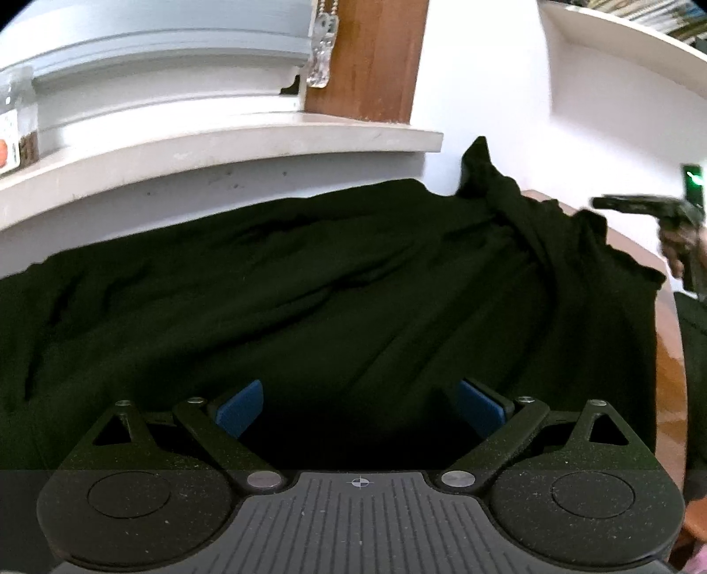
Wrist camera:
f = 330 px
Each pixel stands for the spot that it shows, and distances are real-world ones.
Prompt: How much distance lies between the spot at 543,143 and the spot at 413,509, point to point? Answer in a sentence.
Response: I get 35.2 inches.

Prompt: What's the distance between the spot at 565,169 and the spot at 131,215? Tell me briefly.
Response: Around 35.3 inches.

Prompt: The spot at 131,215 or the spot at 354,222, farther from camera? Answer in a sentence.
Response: The spot at 354,222, it's more distant.

